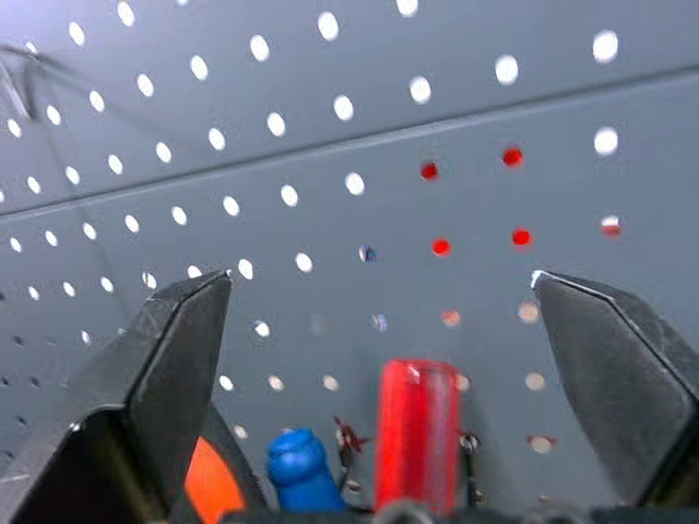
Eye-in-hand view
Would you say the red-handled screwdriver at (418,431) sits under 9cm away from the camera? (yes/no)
no
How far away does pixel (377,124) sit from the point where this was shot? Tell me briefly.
It's roughly 14.7cm from the lens.
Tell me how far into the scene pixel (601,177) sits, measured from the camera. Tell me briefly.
12.9cm or so.
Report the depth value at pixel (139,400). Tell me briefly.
Around 6.0cm.
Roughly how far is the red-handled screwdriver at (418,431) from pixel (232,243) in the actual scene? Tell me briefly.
Around 10.2cm.
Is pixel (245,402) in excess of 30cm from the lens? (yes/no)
no
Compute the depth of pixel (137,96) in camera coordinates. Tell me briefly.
It's 17.4cm away.
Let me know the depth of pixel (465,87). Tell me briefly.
Approximately 13.5cm.
